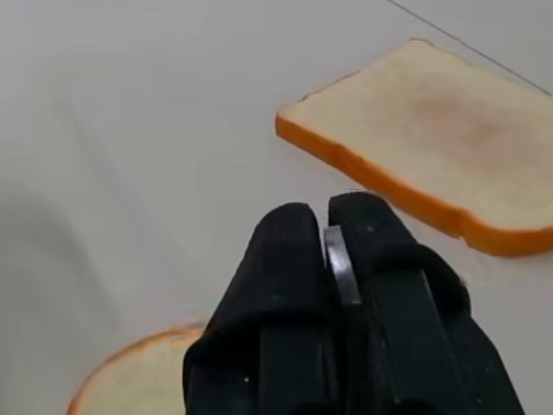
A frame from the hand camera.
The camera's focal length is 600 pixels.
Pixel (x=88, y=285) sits 22.2 cm from the camera.
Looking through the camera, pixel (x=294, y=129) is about 27.5 cm away.
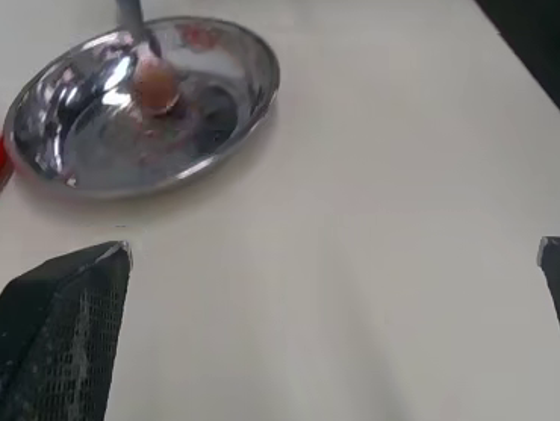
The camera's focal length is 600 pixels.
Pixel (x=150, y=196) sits 28.1 cm from the camera.
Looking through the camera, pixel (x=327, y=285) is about 23.1 cm away.
